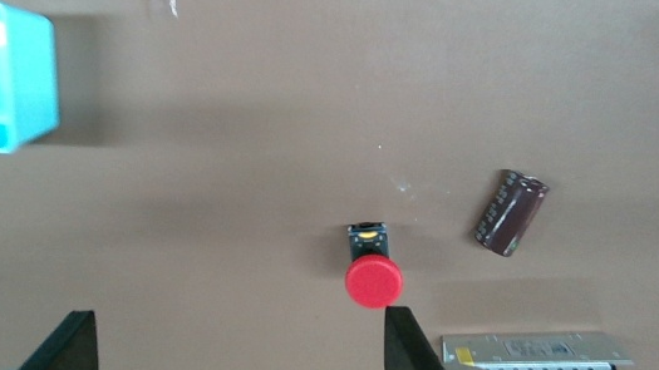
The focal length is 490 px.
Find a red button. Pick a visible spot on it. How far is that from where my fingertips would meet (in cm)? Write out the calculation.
Where the fingertips would meet: at (243, 319), depth ≈ 16.4 cm
Red button: at (374, 280), depth ≈ 32.7 cm
Forward = object depth − fingertip depth = 32.7 − 16.4 = 16.3 cm
Right of the fingertips ≈ 7.8 cm
Down from the fingertips ≈ 3.5 cm
Distance = √(forward² + right² + down²) = √(16.3² + 7.8² + 3.5²) = 18.4 cm
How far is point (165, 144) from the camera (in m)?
0.41
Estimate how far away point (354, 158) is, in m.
0.39
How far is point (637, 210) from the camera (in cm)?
37.0
